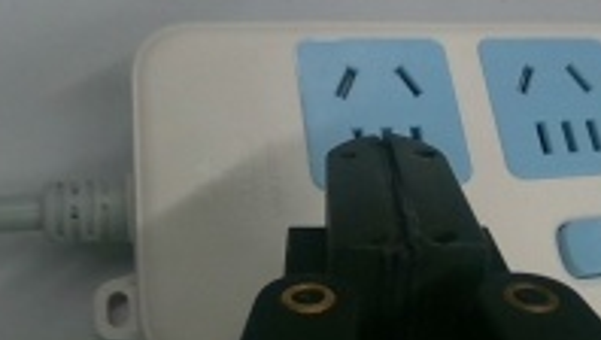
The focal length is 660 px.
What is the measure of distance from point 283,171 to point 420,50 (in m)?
0.042

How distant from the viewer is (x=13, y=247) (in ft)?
0.475

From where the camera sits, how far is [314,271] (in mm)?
87

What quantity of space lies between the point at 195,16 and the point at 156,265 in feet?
0.257

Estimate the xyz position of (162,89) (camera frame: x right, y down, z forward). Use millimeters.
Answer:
(-27, -16, 131)

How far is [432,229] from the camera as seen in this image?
80mm

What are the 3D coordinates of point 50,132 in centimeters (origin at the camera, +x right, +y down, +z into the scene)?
(-5.9, -0.9, 15.6)

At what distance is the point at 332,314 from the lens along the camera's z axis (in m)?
0.070

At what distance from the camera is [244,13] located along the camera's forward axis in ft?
0.576

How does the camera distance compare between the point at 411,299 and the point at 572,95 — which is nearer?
the point at 411,299

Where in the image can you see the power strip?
[587, 180]

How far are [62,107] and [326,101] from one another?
0.066 metres

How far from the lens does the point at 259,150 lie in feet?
0.426

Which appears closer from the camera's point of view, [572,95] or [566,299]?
[566,299]

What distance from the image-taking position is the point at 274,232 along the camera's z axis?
12.5cm

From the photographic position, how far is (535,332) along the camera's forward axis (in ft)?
0.219

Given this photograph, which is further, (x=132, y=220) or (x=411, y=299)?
(x=132, y=220)

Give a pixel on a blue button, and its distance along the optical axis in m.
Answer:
(599, 244), 0.134 m

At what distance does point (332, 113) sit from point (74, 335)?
0.235 ft
